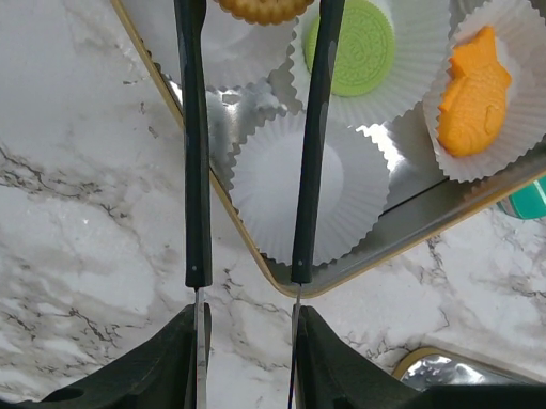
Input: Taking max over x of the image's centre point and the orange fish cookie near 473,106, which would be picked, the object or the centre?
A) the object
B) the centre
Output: A)
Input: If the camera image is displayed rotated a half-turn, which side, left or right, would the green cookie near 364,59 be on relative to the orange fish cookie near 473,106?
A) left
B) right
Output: B)
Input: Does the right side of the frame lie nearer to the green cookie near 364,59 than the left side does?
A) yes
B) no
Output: A)
